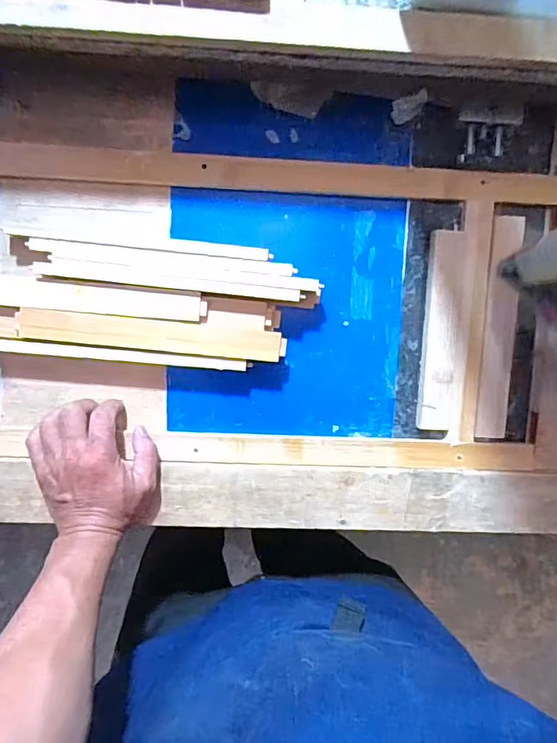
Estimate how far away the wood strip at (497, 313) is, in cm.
50.4
